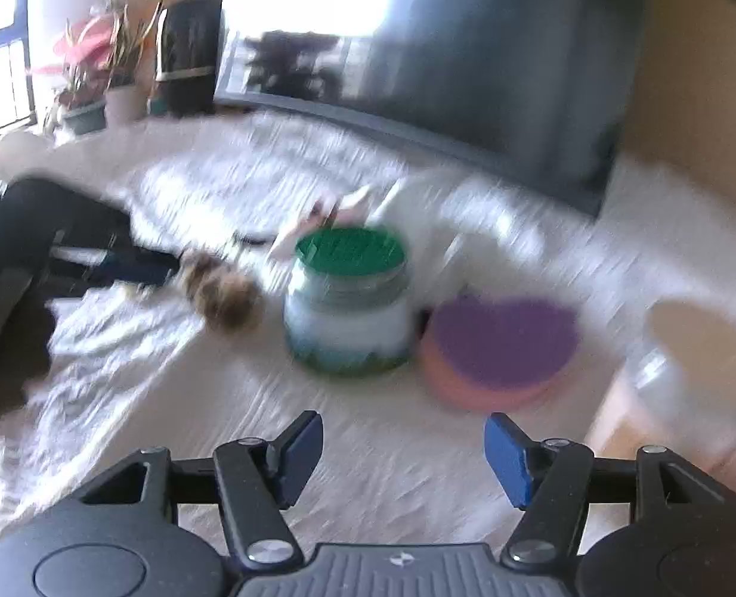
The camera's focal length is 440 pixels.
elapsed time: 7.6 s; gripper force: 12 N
Input: From the camera's viewpoint, is the spot at pixel <129, 436> closer in than the spot at pixel <626, 243>?
Output: Yep.
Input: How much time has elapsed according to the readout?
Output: 7.6 s
Input: Could you check if the spot @ <695, 63> is closer to the camera than 50 cm?
Output: Yep.
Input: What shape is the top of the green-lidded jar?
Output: Round
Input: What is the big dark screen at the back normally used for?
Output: It is normally used for showing pictures or video.
Input: Work out how far the spot at pixel <545, 67> is from the camera's viewpoint.
Output: 28.6 cm.
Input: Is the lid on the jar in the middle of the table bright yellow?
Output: No, it's green.
Input: Is the large black monitor @ <456, 51> or the spot at pixel <95, 259> the nearer one?
Output: The spot at pixel <95, 259>.
